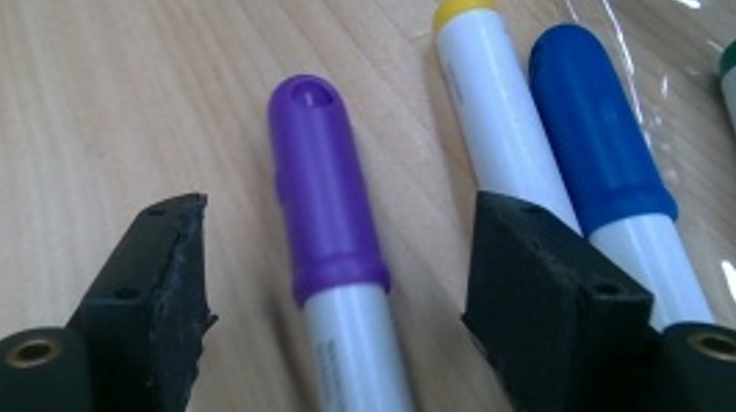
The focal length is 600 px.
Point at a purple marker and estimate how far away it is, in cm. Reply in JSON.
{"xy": [341, 272], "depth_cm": 10.1}
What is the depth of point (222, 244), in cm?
11.9
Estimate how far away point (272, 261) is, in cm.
11.8
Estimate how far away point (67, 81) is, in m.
0.139
